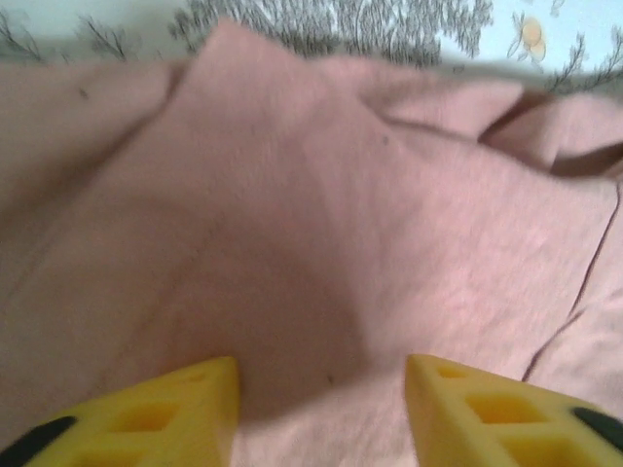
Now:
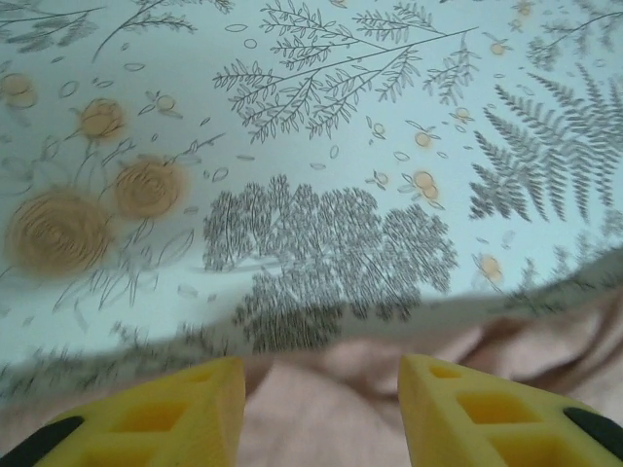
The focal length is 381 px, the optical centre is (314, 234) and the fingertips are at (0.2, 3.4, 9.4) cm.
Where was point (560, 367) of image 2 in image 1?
[615, 147]
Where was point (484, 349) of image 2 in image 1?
[527, 112]
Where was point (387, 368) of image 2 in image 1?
[399, 97]
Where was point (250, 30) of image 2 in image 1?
out of view
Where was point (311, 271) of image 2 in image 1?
out of view
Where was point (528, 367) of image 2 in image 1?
[577, 143]
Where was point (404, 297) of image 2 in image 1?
[419, 48]
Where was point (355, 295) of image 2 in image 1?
[354, 31]
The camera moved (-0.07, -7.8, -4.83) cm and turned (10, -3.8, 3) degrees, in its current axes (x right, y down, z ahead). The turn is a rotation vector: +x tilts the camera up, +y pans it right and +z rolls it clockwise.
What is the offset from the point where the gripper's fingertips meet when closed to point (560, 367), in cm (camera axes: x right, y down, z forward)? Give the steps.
Match in image 1: (615, 147)
Lens distortion: small
Corrected for the turn = (615, 147) rotated by (-10, 3.8, -3) degrees = (645, 195)
Disparity in y = 195 - 367 = -172 px
Pixels from centre = 195 - 234 = -39 px
Depth = (focal length * move down - pixels from centre * move ahead) / disparity = (381 * (-7.8) - (-39) * (-4.83)) / (-172) = (-2971.8 - 188.37) / (-172) = -3160.17 / (-172) = 18.4 cm
Right of the camera = (x - centre x) * depth / focal length = (560 - 314) * 18.4 / 381 = 11.9 cm
Down from the camera = (y - centre y) * depth / focal length = (367 - 234) * 18.4 / 381 = 6.4 cm
From the fingertips = (right, down, depth) - fingertips = (11.9, 6.4, 18.4) - (0.2, 3.4, 9.4) = (11.7, 3.0, 9.0) cm
Between the fingers? no
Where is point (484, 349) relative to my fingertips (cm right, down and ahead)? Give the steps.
Match in image 1: (527, 112)
Lens distortion: small
Corrected for the turn = (527, 112) rotated by (-10, 3.8, -3) degrees = (546, 167)
Disparity in y = 167 - 349 = -182 px
Pixels from centre = 167 - 234 = -67 px
Depth = (focal length * move down - pixels from centre * move ahead) / disparity = (381 * (-7.8) - (-67) * (-4.83)) / (-182) = (-2971.8 - 323.61) / (-182) = -3295.41 / (-182) = 18.1 cm
Right of the camera = (x - centre x) * depth / focal length = (484 - 314) * 18.1 / 381 = 8.1 cm
Down from the camera = (y - centre y) * depth / focal length = (349 - 234) * 18.1 / 381 = 5.5 cm
From the fingertips = (right, down, depth) - fingertips = (8.1, 5.5, 18.1) - (0.2, 3.4, 9.4) = (7.9, 2.1, 8.7) cm
Between the fingers? no
